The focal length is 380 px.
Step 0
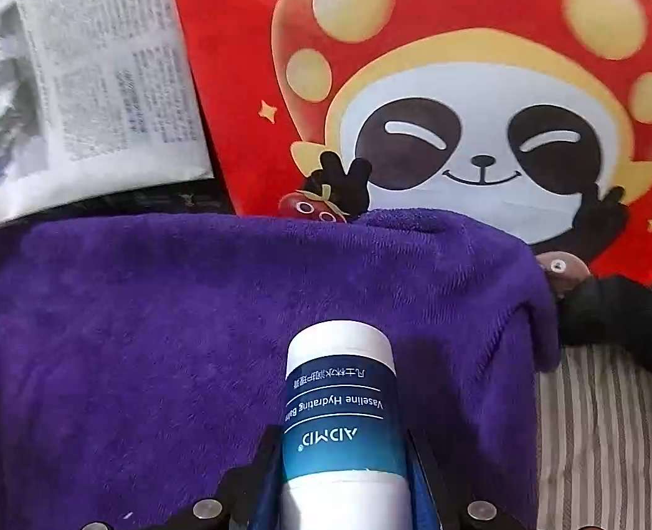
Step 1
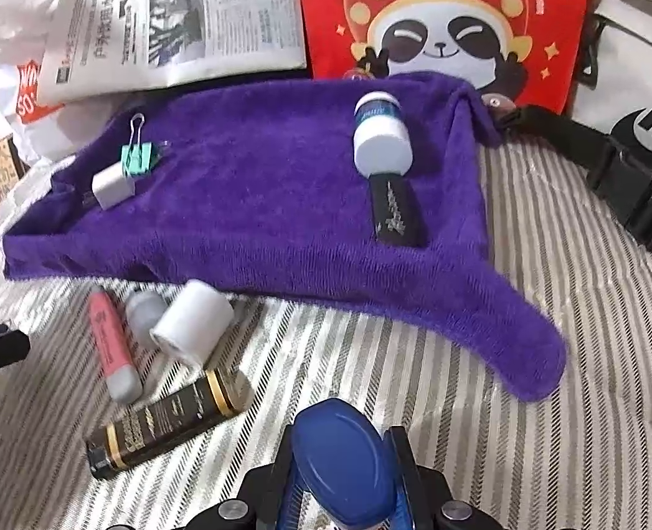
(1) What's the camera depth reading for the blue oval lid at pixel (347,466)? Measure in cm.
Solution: 8.4
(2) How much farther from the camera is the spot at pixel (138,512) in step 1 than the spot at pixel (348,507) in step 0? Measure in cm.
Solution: 4.8
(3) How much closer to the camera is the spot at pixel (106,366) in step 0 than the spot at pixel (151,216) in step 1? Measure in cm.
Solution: 9.8
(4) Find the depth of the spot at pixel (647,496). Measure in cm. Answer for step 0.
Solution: 10.0
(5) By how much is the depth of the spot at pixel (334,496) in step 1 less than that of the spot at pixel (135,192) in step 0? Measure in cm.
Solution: 10.4
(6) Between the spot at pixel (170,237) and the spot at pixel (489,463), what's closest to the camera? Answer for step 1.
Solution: spot at pixel (489,463)
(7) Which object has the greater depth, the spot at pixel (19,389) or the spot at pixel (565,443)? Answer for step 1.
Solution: spot at pixel (19,389)
